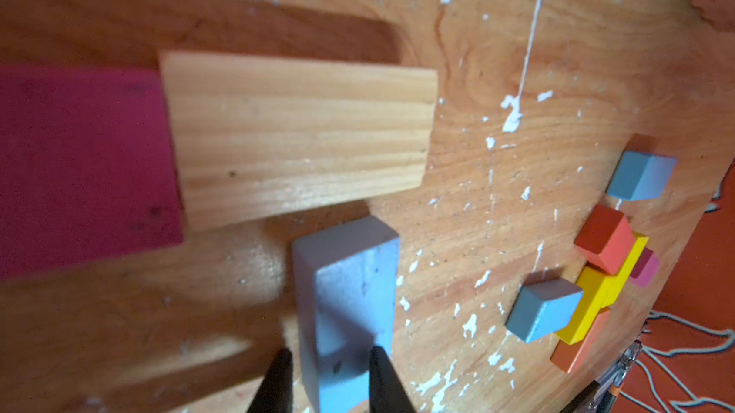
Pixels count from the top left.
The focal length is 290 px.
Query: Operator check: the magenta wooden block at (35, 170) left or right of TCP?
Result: Left
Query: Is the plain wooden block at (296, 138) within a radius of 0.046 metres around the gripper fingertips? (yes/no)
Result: No
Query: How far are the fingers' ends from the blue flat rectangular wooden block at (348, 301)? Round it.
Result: About 0.03 metres
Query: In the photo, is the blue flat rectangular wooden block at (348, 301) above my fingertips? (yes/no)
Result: Yes
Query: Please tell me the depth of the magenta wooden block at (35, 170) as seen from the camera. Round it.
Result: About 0.04 metres
